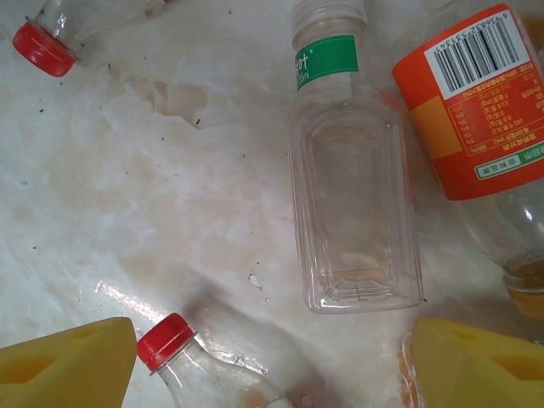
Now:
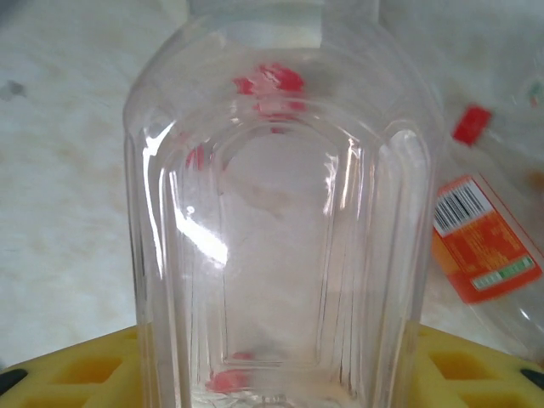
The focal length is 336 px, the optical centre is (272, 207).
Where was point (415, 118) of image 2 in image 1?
out of view
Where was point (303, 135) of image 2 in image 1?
out of view
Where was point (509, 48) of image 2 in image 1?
out of view
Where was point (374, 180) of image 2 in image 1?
hidden
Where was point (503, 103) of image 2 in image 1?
out of view
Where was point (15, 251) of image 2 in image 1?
out of view
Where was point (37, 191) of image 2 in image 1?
out of view
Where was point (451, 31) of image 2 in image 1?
out of view
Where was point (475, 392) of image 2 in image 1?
on the gripper
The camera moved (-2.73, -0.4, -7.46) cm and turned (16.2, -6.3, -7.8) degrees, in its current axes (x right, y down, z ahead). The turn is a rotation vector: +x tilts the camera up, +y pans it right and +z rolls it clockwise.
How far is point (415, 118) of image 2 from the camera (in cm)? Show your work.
Match in image 1: out of view, so can't triangulate
Depth by eye ≈ 30.6 cm
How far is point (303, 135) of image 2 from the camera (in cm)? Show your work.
Match in image 1: out of view, so can't triangulate
Depth by eye ≈ 31.7 cm
